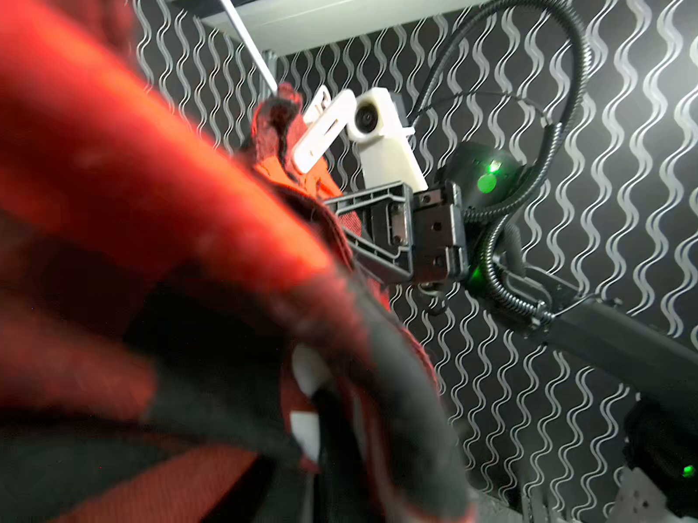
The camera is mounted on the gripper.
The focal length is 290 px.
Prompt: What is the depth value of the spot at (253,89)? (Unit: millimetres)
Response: About 728mm

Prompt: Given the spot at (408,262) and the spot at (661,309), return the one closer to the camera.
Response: The spot at (408,262)

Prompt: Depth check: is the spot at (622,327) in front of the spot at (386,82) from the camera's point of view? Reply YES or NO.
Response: YES

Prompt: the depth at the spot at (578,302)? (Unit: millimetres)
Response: About 266mm

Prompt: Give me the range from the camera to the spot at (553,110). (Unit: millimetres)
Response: About 514mm

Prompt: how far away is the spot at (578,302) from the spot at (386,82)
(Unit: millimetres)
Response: About 539mm

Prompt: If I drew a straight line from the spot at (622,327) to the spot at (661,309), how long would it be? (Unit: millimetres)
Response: About 375mm

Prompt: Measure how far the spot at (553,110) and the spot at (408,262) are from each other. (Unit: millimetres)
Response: About 497mm

